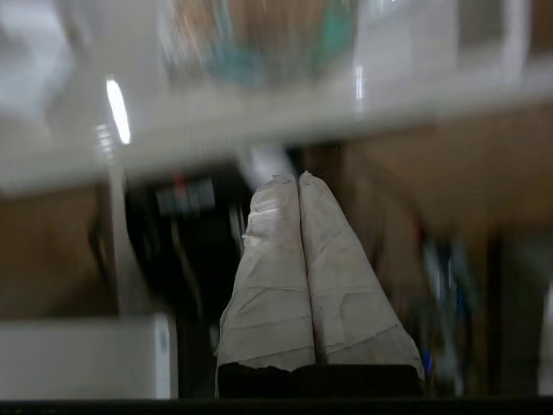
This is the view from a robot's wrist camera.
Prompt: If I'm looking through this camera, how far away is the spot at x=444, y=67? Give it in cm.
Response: About 50.7 cm.

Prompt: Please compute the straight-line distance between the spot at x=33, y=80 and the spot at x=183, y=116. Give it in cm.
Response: About 25.1 cm.

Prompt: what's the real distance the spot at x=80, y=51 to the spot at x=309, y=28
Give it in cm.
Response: About 33.8 cm.

